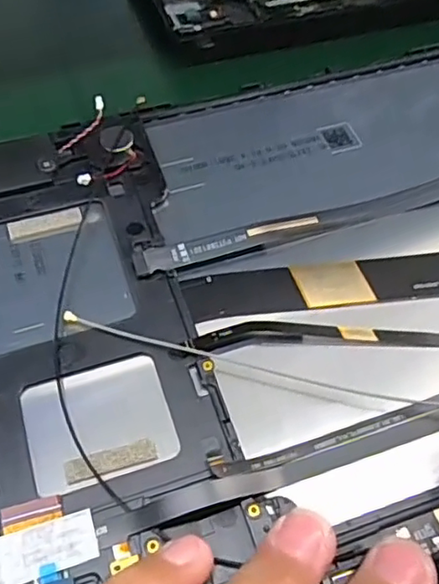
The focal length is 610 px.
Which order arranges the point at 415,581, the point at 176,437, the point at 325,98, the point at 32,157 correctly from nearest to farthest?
the point at 415,581 < the point at 176,437 < the point at 32,157 < the point at 325,98

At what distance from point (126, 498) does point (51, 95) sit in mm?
1532

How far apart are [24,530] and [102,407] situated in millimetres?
30

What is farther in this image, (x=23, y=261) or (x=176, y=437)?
(x=23, y=261)

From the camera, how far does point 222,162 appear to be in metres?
0.185

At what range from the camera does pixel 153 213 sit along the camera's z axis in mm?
172

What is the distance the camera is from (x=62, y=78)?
148.5cm

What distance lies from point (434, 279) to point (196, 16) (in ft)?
0.983

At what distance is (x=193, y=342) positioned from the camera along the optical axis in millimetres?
146

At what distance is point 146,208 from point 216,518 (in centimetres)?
8.7

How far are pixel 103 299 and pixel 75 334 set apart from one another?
1.2 centimetres

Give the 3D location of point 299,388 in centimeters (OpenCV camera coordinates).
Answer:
(1.9, 2.3, 14.3)

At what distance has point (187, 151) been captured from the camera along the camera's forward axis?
18.7 cm

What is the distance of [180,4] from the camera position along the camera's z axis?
1.316ft

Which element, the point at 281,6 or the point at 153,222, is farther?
the point at 281,6

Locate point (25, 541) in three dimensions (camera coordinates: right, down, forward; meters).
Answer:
(-0.039, 0.050, 0.121)

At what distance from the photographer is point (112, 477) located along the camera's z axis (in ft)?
0.423

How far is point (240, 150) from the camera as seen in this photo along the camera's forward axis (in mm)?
188

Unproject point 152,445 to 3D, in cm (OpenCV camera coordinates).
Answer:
(-1.5, 3.4, 13.4)

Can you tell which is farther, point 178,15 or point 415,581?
point 178,15

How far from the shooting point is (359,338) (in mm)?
149

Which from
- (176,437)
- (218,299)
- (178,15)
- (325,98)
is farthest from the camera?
(178,15)

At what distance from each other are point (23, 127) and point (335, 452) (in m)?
1.564
